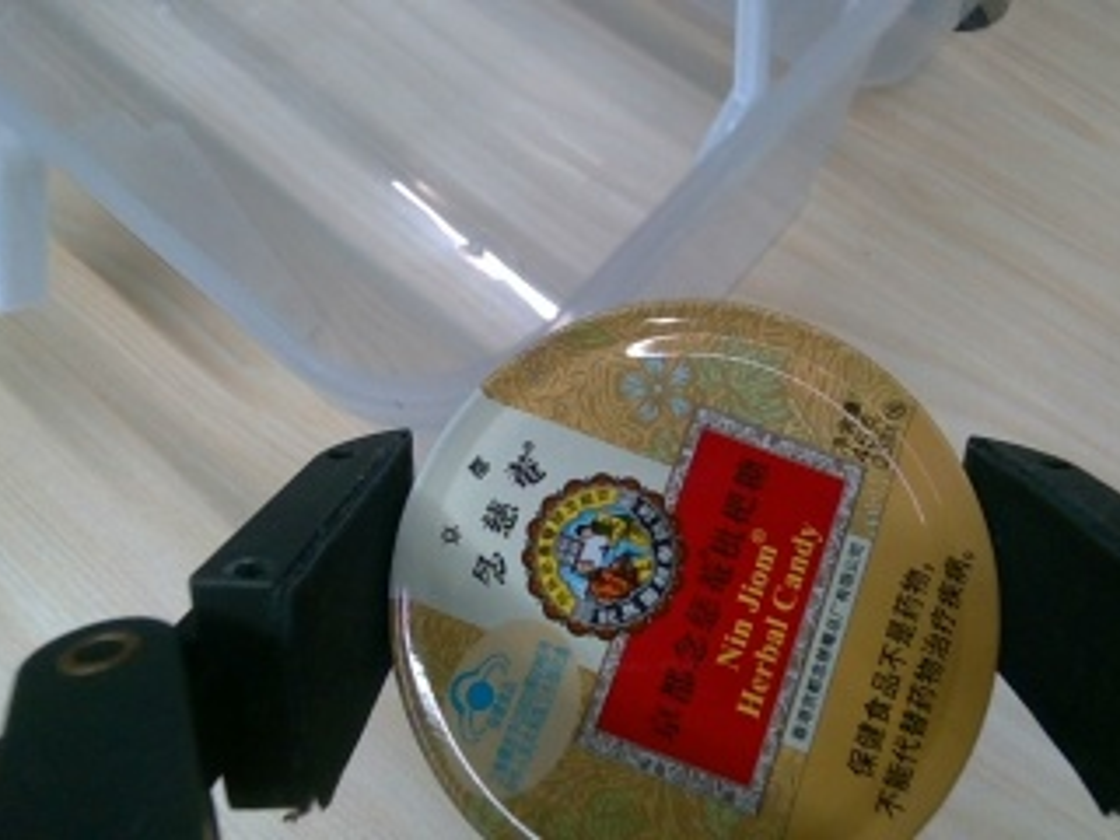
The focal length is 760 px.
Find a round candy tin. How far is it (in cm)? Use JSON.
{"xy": [694, 568], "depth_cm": 7.4}
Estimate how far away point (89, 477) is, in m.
0.23
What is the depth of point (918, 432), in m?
0.08
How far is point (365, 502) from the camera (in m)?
0.08
